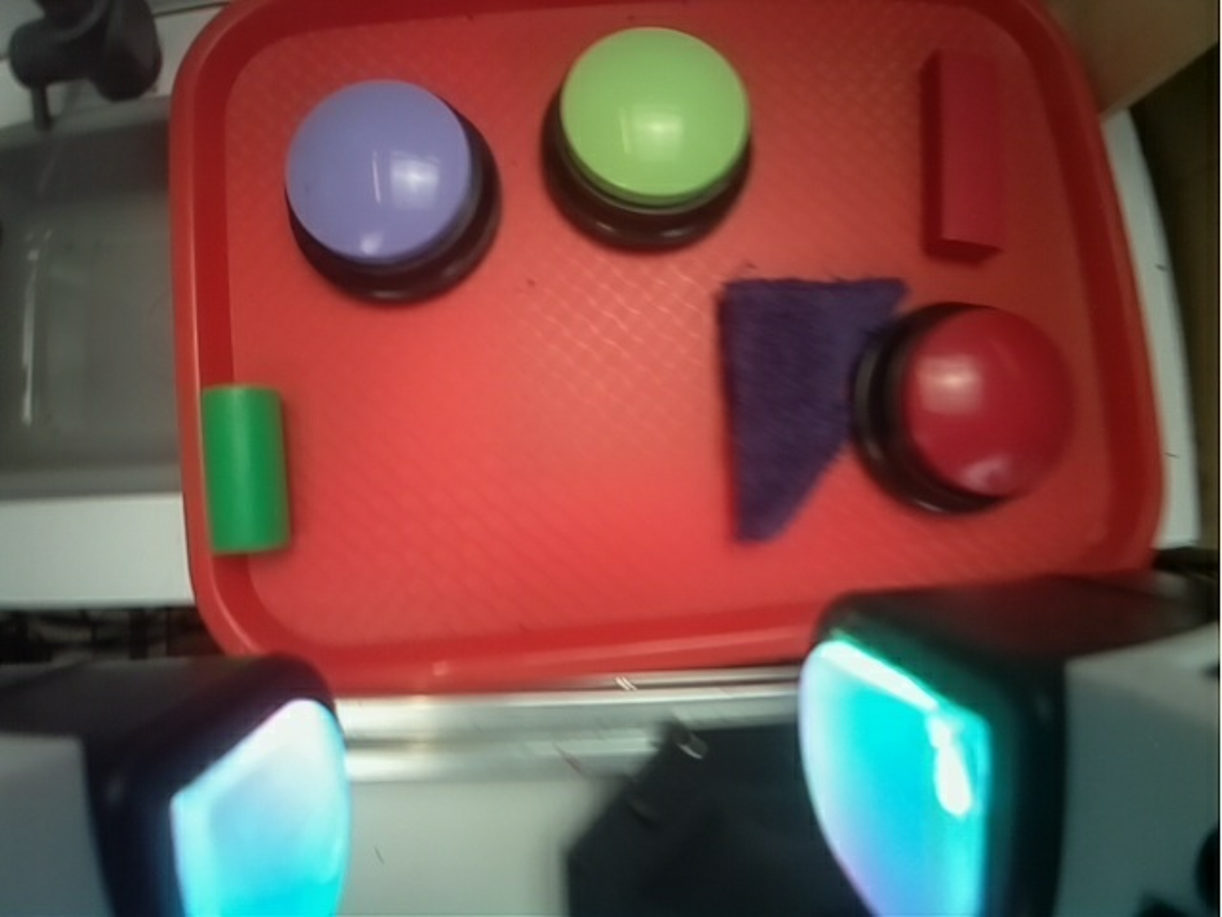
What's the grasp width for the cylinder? 1.1 inches
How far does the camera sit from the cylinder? Its depth is about 9.0 inches.
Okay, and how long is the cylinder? Somewhere around 2.4 inches.
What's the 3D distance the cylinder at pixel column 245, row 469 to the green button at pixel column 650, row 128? Roughly 7.7 inches.
